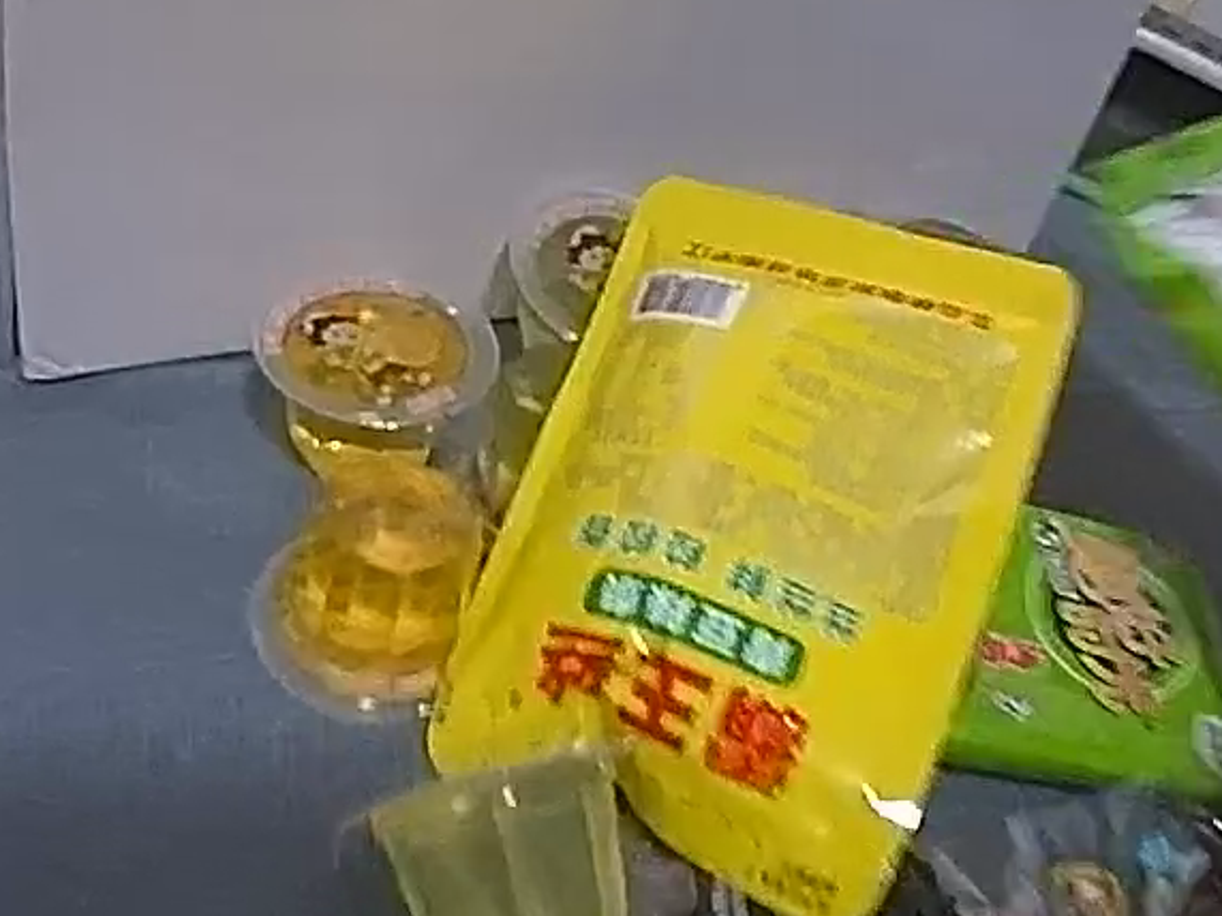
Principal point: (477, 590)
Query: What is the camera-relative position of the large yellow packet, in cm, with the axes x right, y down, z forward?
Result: (4.8, -1.6, 21.3)
